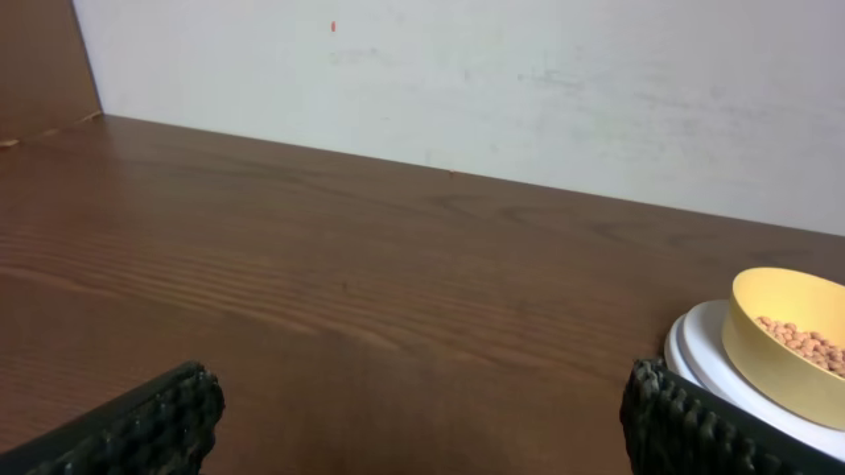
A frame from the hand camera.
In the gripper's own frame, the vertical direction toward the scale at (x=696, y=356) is down.
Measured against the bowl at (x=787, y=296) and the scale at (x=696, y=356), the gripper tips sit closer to the scale.
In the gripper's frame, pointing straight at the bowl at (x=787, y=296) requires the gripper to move down.
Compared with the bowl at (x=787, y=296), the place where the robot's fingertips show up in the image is lower.
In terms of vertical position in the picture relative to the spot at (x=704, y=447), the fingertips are further up.
